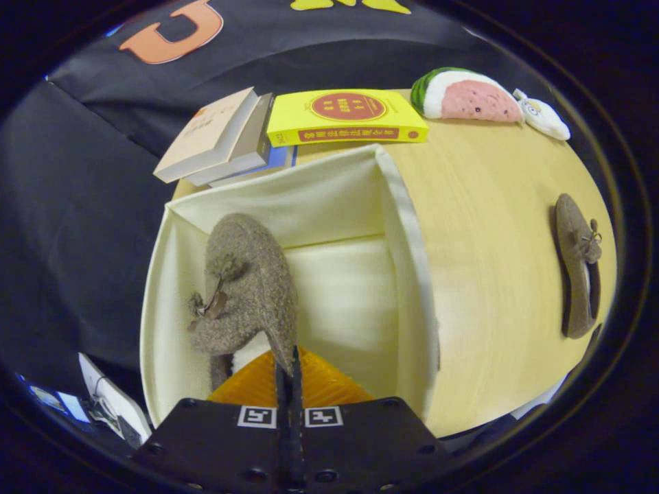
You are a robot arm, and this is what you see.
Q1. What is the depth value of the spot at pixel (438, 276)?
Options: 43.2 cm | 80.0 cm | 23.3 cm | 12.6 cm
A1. 23.3 cm

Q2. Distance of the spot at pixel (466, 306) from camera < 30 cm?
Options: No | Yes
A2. Yes

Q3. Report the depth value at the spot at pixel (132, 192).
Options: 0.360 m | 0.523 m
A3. 0.523 m

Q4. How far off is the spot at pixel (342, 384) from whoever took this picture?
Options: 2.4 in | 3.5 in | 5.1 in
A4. 3.5 in

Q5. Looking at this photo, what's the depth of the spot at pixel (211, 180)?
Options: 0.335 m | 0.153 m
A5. 0.335 m

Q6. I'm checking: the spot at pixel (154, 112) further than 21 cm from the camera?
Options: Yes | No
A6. Yes

